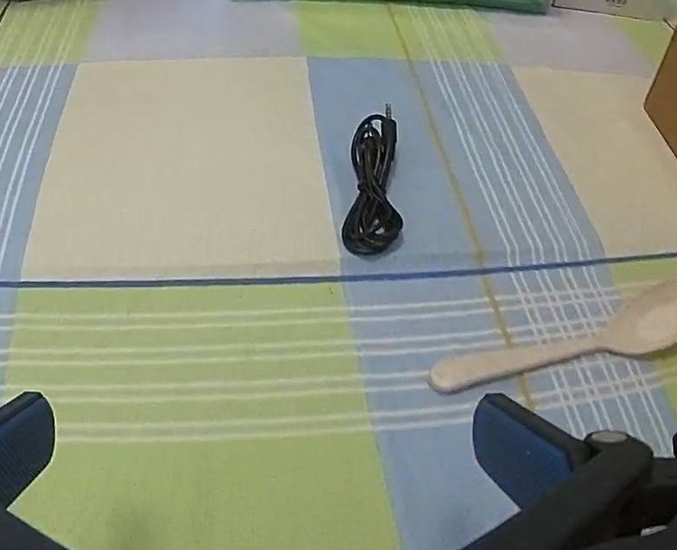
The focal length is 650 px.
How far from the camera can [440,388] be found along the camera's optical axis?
25.4cm

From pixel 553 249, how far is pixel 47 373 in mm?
243

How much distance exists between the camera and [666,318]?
28.8 centimetres

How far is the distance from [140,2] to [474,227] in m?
0.278

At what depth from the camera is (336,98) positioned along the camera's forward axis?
1.192 feet

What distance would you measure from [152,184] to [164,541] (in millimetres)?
172

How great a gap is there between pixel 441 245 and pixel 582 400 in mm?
99

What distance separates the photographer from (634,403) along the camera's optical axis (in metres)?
0.263

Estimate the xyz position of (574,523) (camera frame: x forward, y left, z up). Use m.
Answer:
(0.075, -0.031, -0.032)

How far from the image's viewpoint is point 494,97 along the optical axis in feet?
1.279

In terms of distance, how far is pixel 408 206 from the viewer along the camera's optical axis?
31.7 centimetres

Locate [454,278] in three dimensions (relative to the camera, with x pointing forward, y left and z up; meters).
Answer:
(0.294, -0.054, -0.002)

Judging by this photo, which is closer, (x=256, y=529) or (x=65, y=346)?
(x=256, y=529)

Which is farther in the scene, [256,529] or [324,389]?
[324,389]

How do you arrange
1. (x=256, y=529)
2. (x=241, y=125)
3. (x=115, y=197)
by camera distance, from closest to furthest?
(x=256, y=529)
(x=115, y=197)
(x=241, y=125)

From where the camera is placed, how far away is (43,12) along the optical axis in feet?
1.267

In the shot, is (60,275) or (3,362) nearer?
(3,362)

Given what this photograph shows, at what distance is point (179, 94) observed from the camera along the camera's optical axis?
13.67 inches

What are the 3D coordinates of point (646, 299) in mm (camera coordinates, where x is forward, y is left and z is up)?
(292, -152, -13)

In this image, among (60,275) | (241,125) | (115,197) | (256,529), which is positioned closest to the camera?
(256,529)

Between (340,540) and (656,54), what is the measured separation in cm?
46.6

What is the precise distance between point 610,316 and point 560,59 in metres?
0.229

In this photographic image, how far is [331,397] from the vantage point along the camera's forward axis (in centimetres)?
24.7
